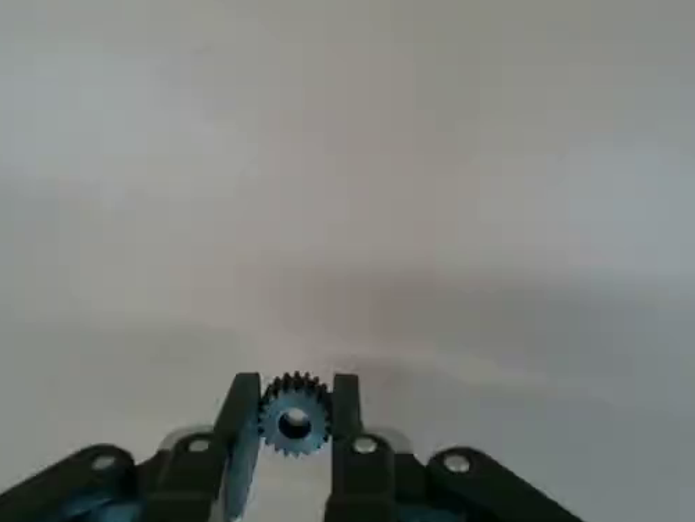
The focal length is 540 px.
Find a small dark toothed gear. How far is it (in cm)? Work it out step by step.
Position in the image: (294, 404)
Endpoints: (294, 374), (294, 456)
Apparent span = 456 - 374 = 82 px
Actual span ≈ 2.2 cm
Depth = focal length × actual span / apparent span = 540 × 2.2 / 82 = 14.5 cm
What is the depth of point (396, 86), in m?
0.238
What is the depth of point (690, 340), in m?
0.241
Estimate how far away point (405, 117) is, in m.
0.238
